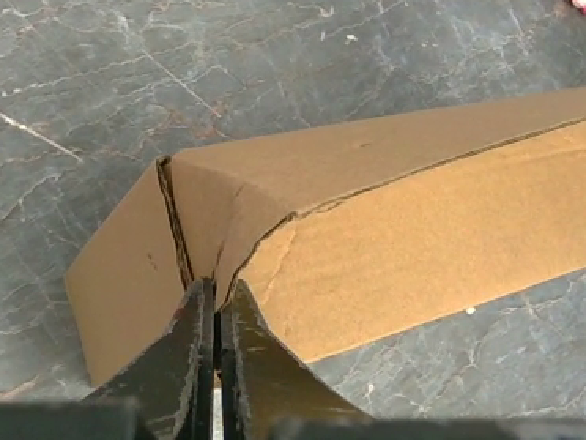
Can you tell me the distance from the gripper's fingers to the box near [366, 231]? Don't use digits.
seven centimetres
